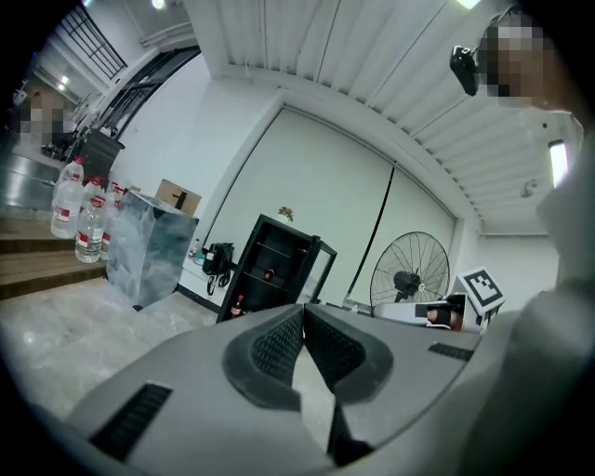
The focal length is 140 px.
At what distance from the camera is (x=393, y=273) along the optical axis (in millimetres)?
900

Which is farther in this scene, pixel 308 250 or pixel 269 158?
pixel 269 158

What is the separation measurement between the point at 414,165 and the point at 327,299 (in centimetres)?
221.5

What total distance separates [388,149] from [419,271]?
1.661 m

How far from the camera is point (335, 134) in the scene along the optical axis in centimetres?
158.7

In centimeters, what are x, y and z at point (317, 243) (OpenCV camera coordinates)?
(10.3, 3.8, 79.6)

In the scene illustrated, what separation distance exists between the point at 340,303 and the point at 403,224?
1.351 meters

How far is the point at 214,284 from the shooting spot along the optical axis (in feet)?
3.854

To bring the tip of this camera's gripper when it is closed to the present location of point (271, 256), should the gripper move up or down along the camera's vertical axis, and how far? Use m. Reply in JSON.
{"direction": "down", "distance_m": 0.096}

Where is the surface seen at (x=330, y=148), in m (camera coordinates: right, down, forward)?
(0.388, -1.108, 1.568)

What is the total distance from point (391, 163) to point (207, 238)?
2.595 meters

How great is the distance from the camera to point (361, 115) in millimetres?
1376

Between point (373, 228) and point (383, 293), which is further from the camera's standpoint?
point (373, 228)

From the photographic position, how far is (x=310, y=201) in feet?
4.994

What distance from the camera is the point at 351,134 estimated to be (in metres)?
1.598

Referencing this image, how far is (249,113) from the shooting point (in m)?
1.260

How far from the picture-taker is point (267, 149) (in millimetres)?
1492

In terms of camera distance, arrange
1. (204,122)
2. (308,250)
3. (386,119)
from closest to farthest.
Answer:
(308,250) < (204,122) < (386,119)

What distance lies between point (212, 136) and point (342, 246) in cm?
193.4

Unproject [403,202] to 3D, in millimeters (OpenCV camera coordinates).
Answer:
(1445, -480, 1672)

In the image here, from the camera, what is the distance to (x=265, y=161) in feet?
4.878

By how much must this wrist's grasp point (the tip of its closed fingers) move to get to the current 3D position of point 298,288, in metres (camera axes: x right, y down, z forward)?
(-0.011, 0.246, 0.663)

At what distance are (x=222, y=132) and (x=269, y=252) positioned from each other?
1422 millimetres

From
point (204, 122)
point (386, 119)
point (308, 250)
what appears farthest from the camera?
point (386, 119)

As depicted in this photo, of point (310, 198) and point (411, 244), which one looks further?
point (310, 198)

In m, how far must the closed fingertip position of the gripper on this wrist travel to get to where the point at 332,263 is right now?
1.029

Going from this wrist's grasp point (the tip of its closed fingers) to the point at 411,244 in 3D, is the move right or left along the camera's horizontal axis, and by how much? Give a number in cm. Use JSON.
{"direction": "right", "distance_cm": 84.8}
